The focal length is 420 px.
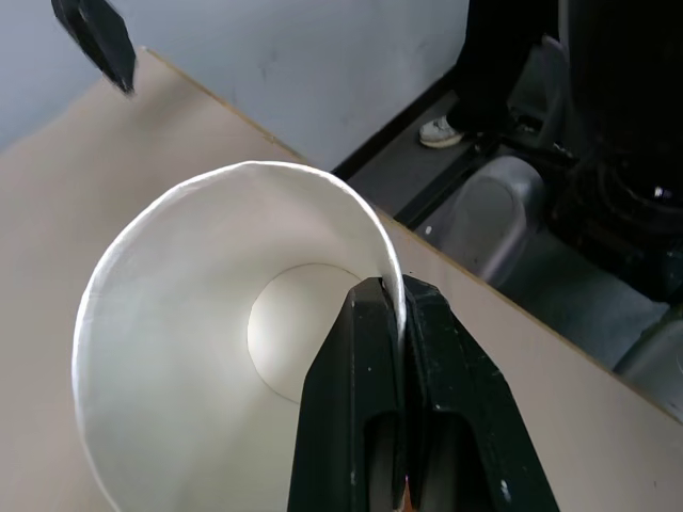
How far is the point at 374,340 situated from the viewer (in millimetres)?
68

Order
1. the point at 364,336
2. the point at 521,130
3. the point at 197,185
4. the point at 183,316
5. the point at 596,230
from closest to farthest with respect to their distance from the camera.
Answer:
the point at 364,336 → the point at 197,185 → the point at 183,316 → the point at 596,230 → the point at 521,130

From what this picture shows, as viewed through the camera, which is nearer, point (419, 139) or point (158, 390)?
point (158, 390)

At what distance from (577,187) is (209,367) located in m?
0.38

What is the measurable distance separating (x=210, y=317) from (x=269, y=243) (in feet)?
0.10

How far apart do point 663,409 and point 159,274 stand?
0.917ft

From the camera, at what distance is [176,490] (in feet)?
0.29

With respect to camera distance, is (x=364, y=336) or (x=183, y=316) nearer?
(x=364, y=336)

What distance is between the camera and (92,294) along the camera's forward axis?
0.09 meters

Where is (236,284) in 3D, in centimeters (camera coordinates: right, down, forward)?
(-3.4, 0.8, 13.7)

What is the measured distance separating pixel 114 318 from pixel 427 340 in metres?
0.07

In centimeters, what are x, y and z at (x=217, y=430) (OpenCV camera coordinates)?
(-3.5, 4.8, 11.6)

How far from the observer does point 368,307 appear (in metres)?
0.07

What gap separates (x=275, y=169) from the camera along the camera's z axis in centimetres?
8.5

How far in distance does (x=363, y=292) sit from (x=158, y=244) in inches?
1.99

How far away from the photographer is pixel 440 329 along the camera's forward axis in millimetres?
70

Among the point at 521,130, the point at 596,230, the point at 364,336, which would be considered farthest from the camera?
the point at 521,130

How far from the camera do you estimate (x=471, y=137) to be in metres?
1.17

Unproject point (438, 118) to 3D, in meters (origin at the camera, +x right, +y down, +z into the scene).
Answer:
(0.275, -0.400, 1.203)

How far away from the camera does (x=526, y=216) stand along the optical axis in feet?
1.40

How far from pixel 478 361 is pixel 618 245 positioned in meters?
0.41

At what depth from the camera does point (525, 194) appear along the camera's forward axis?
1.374ft

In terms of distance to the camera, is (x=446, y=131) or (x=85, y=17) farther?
(x=446, y=131)
